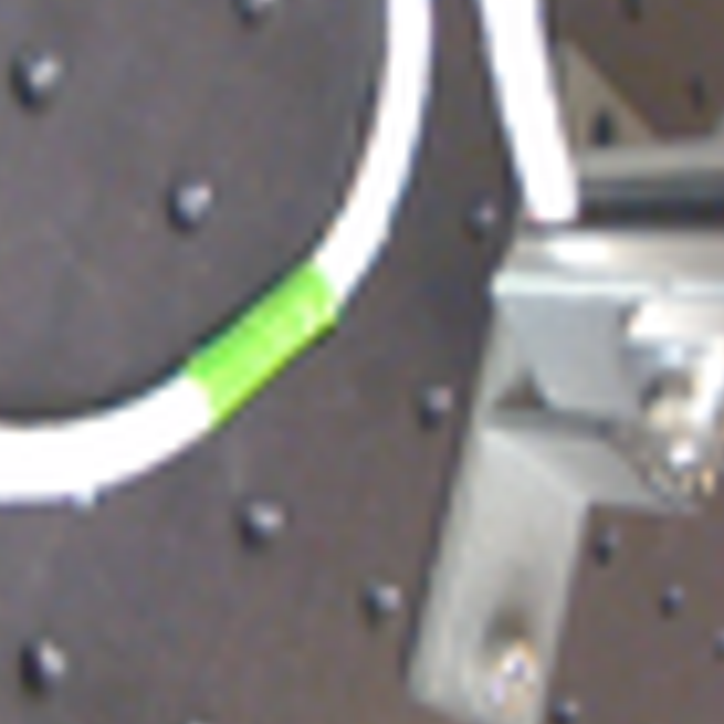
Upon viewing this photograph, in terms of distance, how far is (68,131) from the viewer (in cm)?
13.4

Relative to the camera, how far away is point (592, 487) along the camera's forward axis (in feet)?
0.617

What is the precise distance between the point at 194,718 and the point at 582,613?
0.268 ft

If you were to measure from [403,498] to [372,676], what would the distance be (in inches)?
0.84

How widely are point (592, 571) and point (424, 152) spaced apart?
0.229ft

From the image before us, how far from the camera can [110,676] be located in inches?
5.48

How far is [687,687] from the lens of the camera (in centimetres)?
22.2

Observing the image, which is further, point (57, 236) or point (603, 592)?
point (603, 592)

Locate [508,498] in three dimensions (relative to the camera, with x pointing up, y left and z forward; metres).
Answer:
(-0.017, -0.024, 0.182)

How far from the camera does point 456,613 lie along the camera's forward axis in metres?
0.175

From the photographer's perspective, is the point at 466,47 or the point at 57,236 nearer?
the point at 57,236

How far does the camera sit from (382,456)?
0.550 feet

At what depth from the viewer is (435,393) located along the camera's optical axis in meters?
0.176

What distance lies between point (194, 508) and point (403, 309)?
1.67 inches

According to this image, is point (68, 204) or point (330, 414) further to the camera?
point (330, 414)

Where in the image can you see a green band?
[257, 341]

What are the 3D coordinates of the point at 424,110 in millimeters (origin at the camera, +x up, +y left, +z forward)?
(30, -10, 172)

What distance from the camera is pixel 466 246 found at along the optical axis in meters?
0.178
